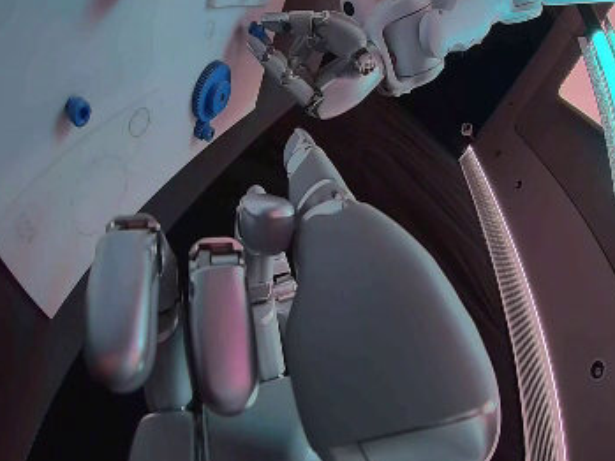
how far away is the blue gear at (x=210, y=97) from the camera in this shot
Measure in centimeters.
Roughly 23.3 cm
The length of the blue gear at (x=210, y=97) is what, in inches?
Roughly 3.1 in
